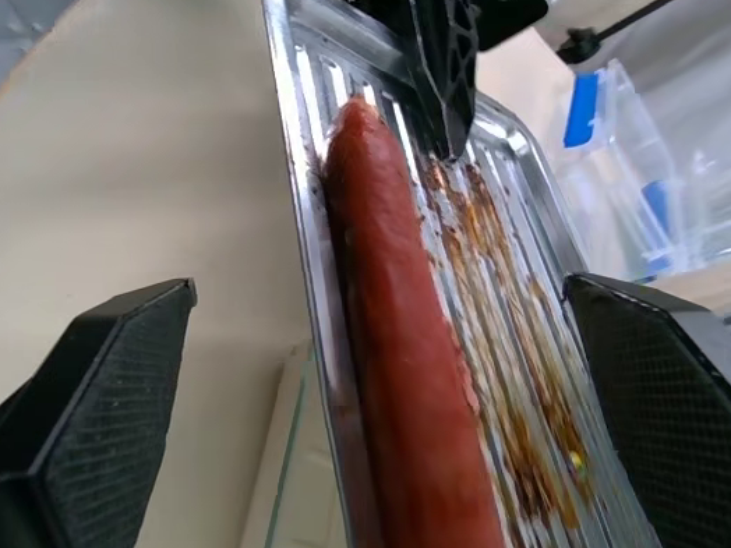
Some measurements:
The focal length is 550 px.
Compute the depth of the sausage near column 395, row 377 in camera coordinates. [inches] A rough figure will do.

roughly 4 in

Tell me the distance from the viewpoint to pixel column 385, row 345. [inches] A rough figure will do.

roughly 4 in

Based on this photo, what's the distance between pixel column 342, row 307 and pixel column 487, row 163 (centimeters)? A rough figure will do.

roughly 13 cm

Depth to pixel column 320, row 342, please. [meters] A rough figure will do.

roughly 0.10 m

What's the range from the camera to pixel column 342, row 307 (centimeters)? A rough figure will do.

roughly 11 cm

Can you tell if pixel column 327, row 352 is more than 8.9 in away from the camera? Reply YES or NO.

NO

